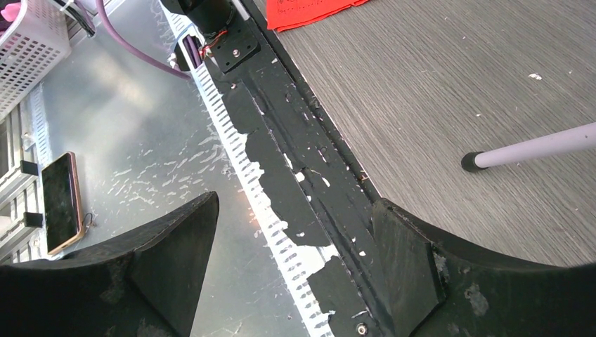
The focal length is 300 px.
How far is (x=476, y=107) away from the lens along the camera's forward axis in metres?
0.311

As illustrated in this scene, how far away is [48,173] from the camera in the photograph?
54.1 centimetres

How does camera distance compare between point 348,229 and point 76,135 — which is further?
point 76,135

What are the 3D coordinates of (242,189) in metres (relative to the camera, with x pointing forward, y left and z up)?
(0.393, 0.074, -0.026)

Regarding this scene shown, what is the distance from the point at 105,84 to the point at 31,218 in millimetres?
269

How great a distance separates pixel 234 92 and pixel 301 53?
110 millimetres

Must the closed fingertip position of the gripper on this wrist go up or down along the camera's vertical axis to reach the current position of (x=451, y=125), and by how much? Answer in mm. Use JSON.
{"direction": "up", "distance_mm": 63}

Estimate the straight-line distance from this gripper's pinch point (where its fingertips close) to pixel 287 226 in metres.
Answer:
0.212

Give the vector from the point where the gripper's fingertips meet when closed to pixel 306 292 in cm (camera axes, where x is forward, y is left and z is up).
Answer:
(17.8, -1.0, -11.6)

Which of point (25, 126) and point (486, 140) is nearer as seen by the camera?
point (486, 140)

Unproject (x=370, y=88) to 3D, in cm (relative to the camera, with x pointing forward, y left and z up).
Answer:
(36.3, -8.5, 9.7)

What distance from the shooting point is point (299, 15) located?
430 millimetres

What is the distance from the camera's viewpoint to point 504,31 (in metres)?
0.320

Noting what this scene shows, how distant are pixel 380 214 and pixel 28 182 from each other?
72.0 cm

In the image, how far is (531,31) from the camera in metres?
0.310

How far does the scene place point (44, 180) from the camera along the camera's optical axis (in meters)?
0.540

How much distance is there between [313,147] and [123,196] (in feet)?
1.039

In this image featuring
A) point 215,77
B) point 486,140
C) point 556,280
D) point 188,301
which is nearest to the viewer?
point 556,280

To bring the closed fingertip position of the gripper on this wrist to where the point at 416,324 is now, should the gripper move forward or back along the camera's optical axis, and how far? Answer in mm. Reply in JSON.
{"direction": "back", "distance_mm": 55}

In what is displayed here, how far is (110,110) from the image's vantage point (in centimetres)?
54.5

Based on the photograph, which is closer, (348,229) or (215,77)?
(348,229)

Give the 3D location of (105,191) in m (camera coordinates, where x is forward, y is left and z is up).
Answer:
(0.492, 0.317, -0.036)

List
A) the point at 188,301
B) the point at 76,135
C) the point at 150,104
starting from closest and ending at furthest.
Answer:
1. the point at 188,301
2. the point at 150,104
3. the point at 76,135

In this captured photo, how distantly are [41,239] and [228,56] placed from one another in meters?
0.449

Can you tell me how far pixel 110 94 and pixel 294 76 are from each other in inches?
14.73

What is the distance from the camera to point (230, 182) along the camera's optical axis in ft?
1.321

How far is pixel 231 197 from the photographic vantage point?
39.6cm
